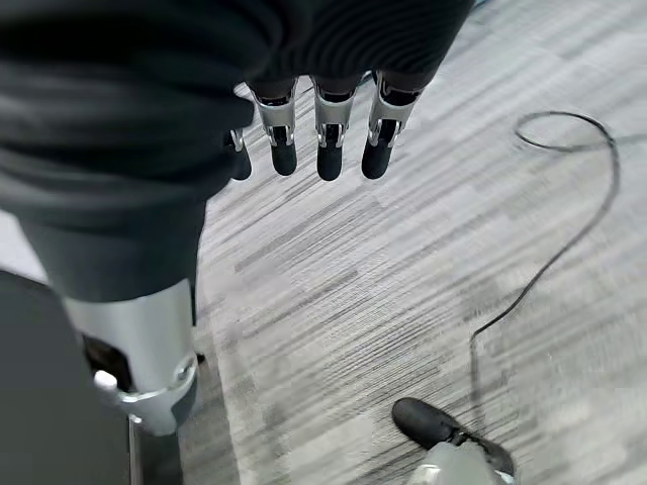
Compute the depth of the surface at (x=451, y=240) in camera coordinates.
It's 67.3 cm away.
Depth ordering question: the surface at (x=359, y=308) in front of the surface at (x=489, y=442) relative to the camera? Reply YES or NO.
NO.
For this image, is the camera closer to the surface at (x=522, y=122) or not, when compared with the surface at (x=190, y=298)? Reply YES or NO.
NO.
what depth is the surface at (x=616, y=342) at
The depth is 50.1 cm.
What depth does the camera see the surface at (x=390, y=466) at?
55.8 cm from the camera.
